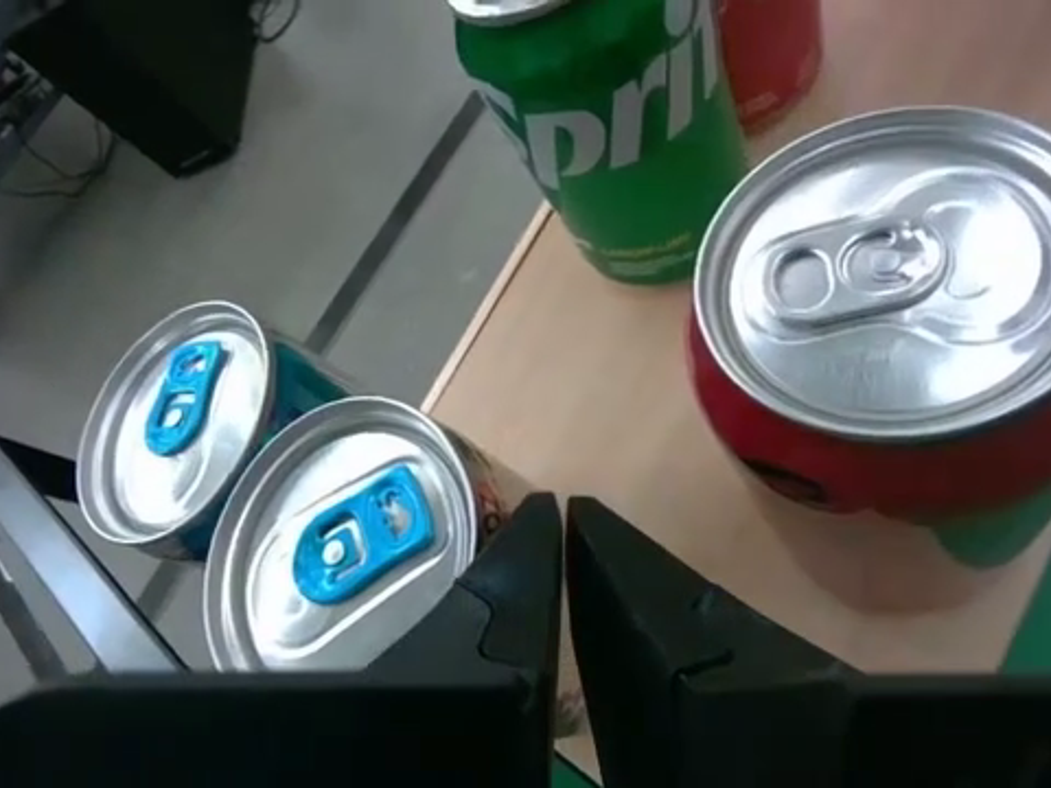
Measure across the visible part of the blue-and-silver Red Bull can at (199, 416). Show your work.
True size ≈ 5.0 cm
Opposite edges: (97, 532), (273, 332)
Size in the image = √((273 - 97)² + (532 - 332)²) = 266 px
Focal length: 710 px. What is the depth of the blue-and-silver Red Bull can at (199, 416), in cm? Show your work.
Distance = focal length · true size / size in the image = 710 · 5.0 / 266 = 13.3 cm
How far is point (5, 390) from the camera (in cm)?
221.3
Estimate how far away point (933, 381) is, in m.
0.090
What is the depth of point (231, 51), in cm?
222.1
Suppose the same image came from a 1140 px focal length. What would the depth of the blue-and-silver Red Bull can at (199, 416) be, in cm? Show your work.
Distance = focal length · true size / size in the image = 1140 · 5.0 / 266 = 21.4 cm
